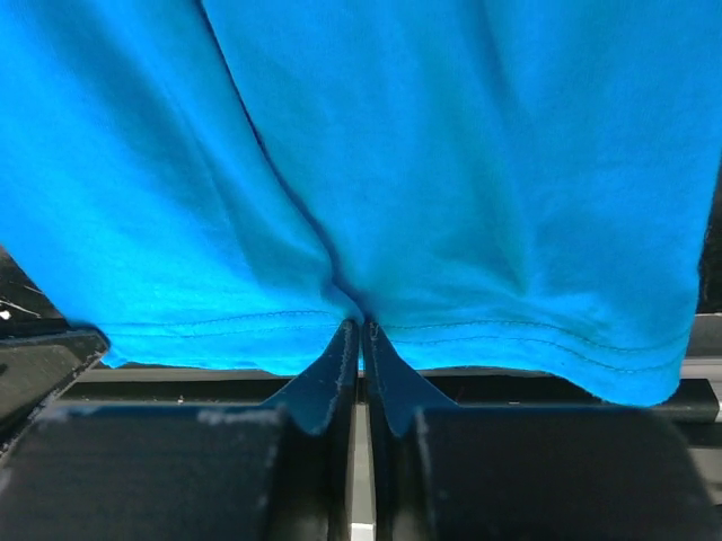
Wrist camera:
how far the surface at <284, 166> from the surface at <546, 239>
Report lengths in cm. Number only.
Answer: 7.3
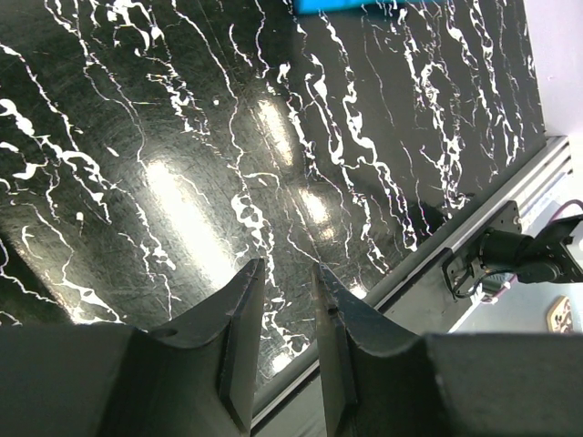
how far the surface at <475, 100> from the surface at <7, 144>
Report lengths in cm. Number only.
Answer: 56.8
